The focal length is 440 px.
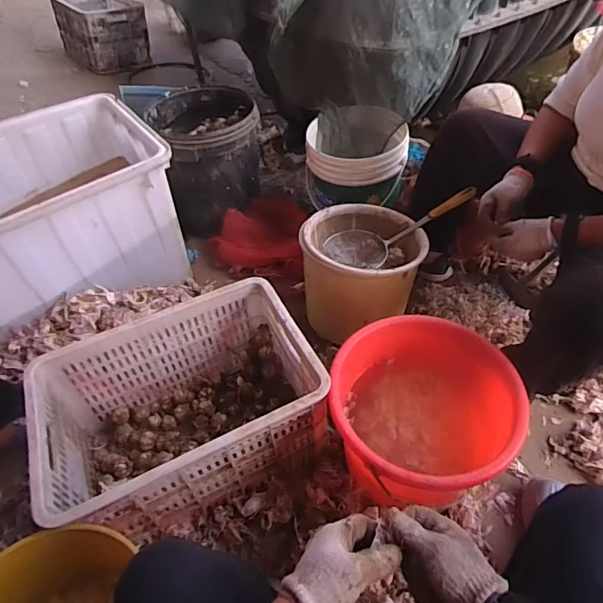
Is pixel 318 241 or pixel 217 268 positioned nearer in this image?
pixel 318 241

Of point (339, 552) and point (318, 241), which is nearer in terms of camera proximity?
point (339, 552)

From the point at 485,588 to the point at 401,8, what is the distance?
1335mm

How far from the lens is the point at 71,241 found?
1078 millimetres

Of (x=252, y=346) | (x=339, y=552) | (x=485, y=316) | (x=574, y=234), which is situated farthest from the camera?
(x=485, y=316)

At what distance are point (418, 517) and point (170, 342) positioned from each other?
66.9cm

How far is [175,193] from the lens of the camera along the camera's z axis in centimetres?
142.2

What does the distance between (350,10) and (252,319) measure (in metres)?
0.92

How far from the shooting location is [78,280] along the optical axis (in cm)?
115.8

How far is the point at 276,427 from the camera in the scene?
0.83 m

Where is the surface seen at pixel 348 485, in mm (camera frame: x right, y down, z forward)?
(98, 382, 924)

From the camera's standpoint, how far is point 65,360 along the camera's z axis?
911mm

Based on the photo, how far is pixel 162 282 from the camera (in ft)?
4.50

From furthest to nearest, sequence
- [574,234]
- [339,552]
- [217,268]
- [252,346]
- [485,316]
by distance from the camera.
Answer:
[217,268]
[485,316]
[252,346]
[574,234]
[339,552]

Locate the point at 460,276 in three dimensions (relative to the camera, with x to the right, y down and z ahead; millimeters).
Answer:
(510, -79, 1424)

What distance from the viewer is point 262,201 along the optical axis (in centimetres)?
159.7

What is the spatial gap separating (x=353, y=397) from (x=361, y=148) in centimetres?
90.3

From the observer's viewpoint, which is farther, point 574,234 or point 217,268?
point 217,268

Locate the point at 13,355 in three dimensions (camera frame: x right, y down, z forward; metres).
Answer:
(-0.716, 0.133, 1.106)

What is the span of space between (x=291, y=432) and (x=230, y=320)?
0.33m

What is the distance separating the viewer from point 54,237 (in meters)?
1.04

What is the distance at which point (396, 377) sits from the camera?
3.271ft

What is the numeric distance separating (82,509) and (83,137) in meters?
1.18
